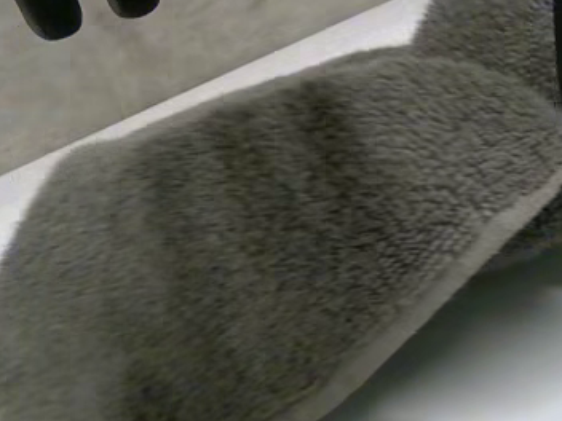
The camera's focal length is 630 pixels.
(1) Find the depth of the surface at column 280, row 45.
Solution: The surface at column 280, row 45 lies at roughly 32.6 inches from the camera.
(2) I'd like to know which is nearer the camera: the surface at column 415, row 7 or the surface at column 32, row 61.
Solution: In this photo, of the surface at column 415, row 7 and the surface at column 32, row 61, the one closer to the camera is the surface at column 32, row 61.
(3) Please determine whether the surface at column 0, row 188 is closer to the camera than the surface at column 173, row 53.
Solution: Yes
